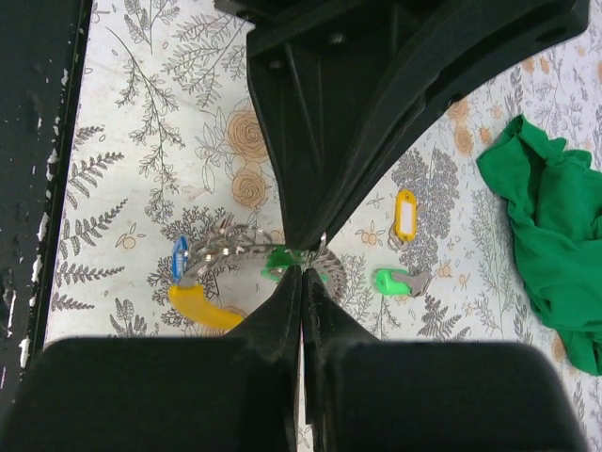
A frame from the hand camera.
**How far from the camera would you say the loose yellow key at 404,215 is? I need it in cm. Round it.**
Estimated at 33 cm.

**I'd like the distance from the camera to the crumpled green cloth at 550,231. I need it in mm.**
About 360 mm.

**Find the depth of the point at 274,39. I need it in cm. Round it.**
It's roughly 13 cm from the lens.

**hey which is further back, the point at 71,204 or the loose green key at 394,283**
The loose green key at 394,283 is more distant.

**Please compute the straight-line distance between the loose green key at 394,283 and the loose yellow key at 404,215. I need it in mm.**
Around 64 mm.

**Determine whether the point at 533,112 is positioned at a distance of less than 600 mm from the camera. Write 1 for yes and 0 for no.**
1

